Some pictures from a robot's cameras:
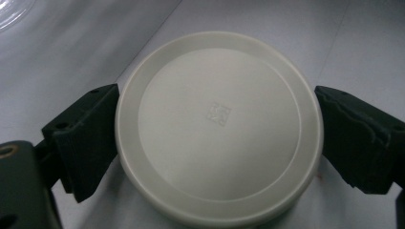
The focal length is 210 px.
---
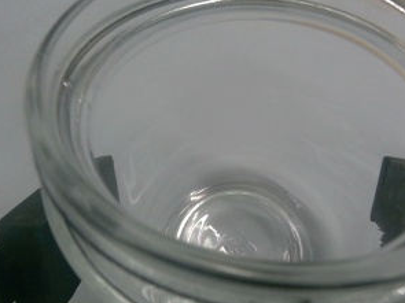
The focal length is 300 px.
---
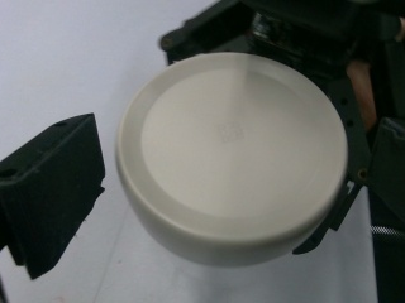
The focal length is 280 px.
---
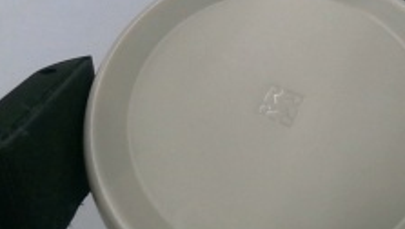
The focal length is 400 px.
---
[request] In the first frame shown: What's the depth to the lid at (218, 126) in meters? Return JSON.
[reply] {"answer_m": 0.08}
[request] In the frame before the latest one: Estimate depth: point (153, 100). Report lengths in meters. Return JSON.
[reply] {"answer_m": 0.09}
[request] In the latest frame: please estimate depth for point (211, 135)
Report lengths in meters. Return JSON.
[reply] {"answer_m": 0.08}
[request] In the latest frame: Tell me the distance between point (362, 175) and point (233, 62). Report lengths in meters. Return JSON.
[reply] {"answer_m": 0.04}
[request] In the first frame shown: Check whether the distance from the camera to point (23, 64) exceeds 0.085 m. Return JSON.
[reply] {"answer": true}
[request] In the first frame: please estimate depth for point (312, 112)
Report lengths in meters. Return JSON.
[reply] {"answer_m": 0.08}
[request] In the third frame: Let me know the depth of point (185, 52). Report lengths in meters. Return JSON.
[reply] {"answer_m": 0.16}
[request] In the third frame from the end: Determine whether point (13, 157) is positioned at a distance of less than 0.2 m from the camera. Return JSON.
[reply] {"answer": true}
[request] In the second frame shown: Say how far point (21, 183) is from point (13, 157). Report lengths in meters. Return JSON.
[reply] {"answer_m": 0.02}
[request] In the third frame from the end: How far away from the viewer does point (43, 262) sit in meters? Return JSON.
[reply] {"answer_m": 0.06}
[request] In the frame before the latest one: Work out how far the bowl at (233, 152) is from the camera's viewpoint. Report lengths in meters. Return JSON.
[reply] {"answer_m": 0.08}
